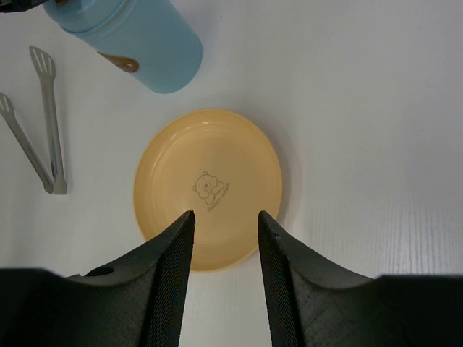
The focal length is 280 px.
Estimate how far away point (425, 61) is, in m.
0.301
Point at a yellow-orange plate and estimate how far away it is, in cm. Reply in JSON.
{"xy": [155, 166], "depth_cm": 38.6}
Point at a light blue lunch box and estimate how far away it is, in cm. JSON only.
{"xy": [145, 43], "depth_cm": 31.5}
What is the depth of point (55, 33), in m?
0.529
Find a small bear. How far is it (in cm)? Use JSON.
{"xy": [211, 191], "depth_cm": 36.0}
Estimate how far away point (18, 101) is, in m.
0.536
